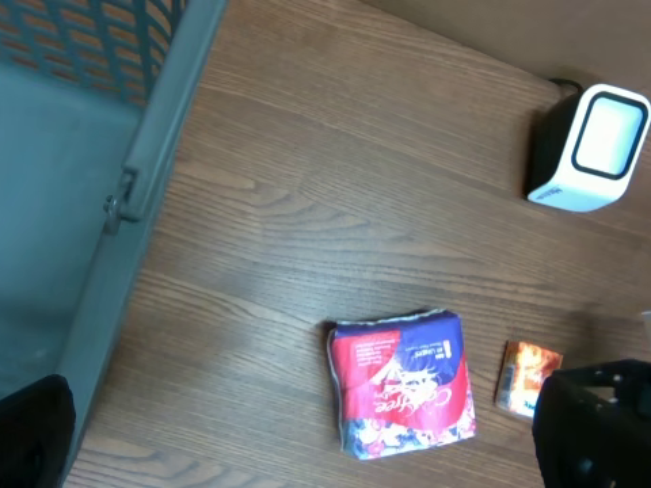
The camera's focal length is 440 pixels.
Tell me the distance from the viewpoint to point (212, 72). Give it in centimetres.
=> 47.6
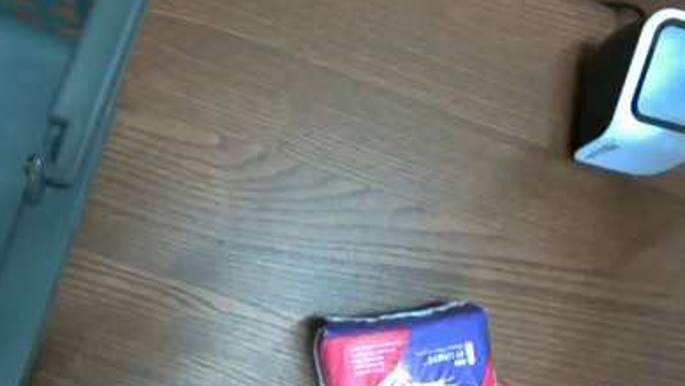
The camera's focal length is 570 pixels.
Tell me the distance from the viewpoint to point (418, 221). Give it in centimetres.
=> 50.6
